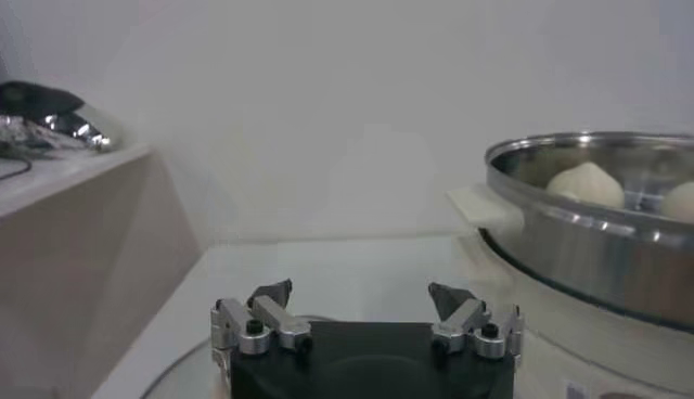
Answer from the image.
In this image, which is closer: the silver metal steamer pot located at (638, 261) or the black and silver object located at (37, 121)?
The silver metal steamer pot.
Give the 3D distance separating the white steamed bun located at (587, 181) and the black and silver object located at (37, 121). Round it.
75 cm.
